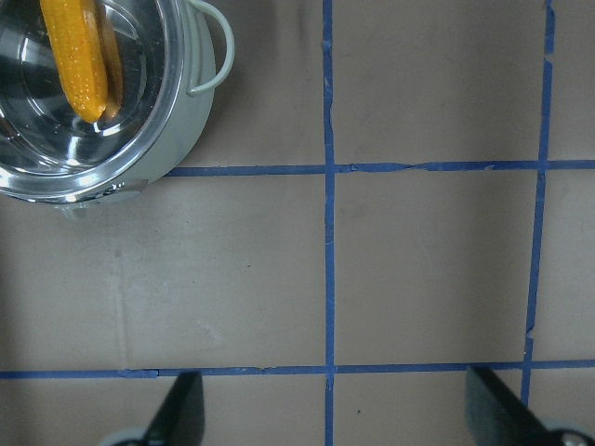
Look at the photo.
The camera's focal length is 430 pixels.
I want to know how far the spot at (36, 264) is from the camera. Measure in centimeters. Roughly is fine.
49 centimeters
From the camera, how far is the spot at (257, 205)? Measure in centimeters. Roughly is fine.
48 centimeters
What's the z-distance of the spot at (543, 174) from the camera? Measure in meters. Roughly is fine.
0.48 meters
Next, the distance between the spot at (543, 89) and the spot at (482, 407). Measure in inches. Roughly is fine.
17 inches
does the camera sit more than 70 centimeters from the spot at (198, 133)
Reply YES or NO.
NO
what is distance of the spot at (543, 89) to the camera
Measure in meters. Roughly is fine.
0.46 meters
